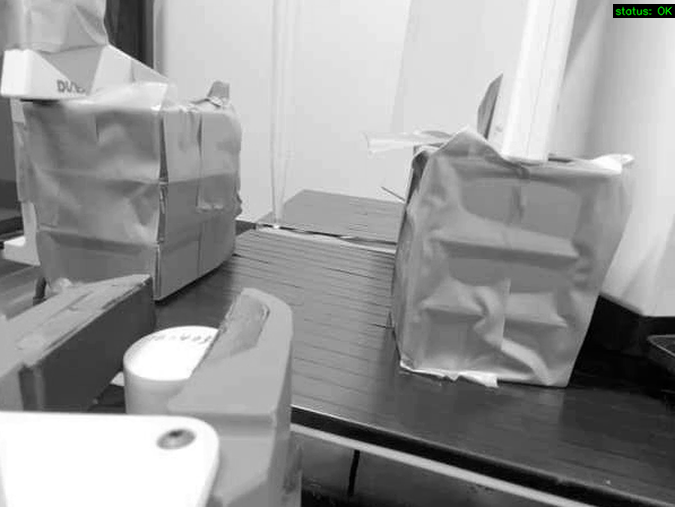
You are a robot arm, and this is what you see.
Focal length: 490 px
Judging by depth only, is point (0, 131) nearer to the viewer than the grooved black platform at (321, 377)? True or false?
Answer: false
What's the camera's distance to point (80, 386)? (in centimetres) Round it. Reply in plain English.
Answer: Estimated at 10 centimeters.
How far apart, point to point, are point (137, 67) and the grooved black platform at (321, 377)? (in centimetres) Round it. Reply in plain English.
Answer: Close to 25 centimeters.
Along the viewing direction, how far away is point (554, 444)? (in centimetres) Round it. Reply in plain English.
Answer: Maybe 21 centimeters.
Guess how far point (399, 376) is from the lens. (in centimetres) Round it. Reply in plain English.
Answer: Maybe 25 centimeters.
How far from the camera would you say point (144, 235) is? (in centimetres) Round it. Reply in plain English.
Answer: Somewhere near 28 centimeters.
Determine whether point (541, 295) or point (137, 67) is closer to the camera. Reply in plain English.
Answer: point (541, 295)
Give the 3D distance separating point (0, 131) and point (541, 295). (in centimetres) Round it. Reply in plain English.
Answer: About 104 centimeters apart.
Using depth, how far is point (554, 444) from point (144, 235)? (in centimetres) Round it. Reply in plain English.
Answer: Straight line: 23 centimeters.
